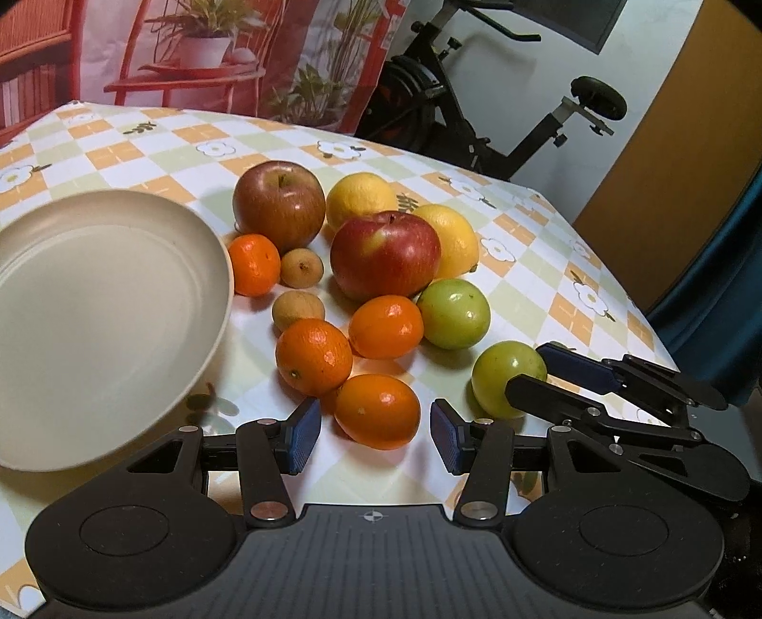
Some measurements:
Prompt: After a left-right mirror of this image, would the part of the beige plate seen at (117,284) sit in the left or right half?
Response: Right

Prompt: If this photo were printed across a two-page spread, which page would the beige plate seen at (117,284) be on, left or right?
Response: Left

